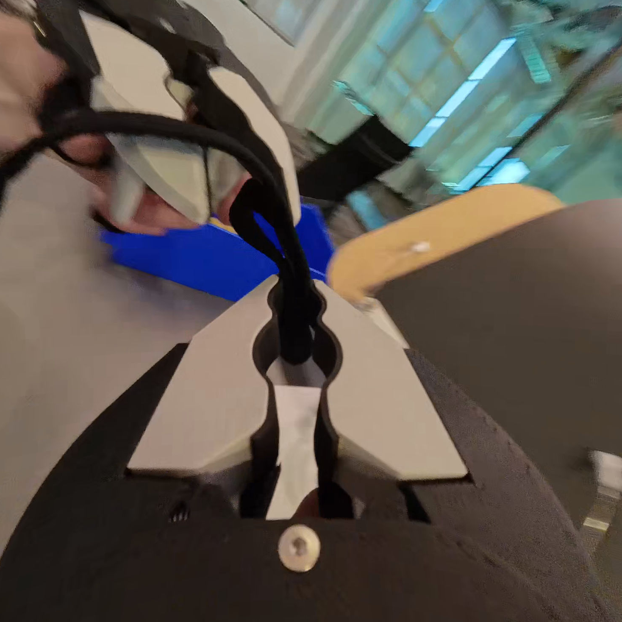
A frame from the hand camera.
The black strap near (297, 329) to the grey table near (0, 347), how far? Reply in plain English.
I get 10.0 inches.

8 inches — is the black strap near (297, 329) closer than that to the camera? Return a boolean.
true

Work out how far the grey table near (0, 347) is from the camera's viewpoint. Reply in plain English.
Roughly 9.6 inches.

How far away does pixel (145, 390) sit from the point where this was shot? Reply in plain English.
Its depth is about 3.1 inches.

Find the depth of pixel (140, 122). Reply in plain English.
Approximately 3.7 inches.

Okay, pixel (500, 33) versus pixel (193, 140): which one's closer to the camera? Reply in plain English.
Pixel (193, 140) is closer to the camera.

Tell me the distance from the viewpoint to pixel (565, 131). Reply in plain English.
I'd say 189.1 inches.

